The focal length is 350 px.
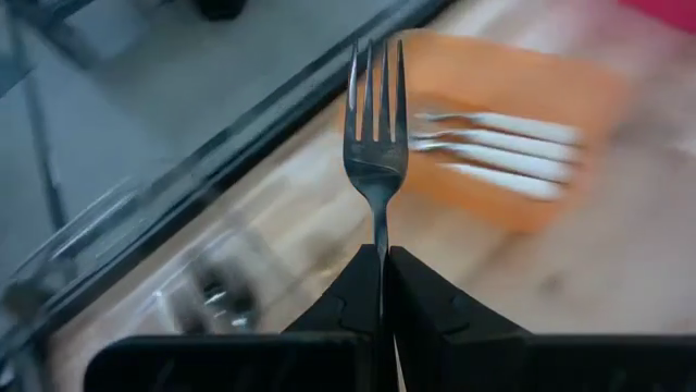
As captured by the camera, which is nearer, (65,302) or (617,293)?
(617,293)

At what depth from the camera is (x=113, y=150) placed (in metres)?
1.72

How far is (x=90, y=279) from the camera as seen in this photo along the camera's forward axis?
0.34 metres

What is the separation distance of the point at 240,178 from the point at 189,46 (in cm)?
198.7

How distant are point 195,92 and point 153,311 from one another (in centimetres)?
169.1

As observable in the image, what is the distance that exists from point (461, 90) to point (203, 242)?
0.29 meters

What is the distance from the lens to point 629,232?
0.26 meters

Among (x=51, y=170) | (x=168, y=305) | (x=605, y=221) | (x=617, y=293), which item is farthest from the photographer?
(x=51, y=170)

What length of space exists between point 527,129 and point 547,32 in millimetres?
143

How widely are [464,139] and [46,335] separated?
43.5 centimetres

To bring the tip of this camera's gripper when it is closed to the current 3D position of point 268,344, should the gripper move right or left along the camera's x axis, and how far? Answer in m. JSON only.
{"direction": "left", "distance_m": 0.018}

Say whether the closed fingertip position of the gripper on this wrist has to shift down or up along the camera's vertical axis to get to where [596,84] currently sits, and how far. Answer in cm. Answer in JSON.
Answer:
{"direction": "up", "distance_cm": 10.4}

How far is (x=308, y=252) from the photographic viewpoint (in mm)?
315

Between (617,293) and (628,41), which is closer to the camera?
(617,293)

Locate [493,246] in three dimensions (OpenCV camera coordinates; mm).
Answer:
(112, 37, 278)

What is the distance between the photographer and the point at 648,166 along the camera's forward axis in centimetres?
27.7

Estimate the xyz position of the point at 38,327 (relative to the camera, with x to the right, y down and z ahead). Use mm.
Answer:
(-288, 118, 322)

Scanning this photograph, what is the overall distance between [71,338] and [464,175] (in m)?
0.40

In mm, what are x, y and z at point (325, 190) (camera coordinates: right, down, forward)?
(-25, -9, 342)

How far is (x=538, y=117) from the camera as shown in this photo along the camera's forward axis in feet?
1.01

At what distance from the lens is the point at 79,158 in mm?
1757

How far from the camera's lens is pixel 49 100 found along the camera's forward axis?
212.7 cm

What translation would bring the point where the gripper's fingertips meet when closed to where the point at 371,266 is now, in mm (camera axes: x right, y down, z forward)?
(-5, -2, -21)

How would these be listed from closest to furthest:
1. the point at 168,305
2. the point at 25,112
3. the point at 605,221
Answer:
the point at 605,221, the point at 168,305, the point at 25,112

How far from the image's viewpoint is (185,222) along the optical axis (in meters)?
0.36

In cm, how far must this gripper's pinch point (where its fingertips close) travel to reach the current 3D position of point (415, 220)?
20.0

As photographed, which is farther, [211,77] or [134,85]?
[134,85]
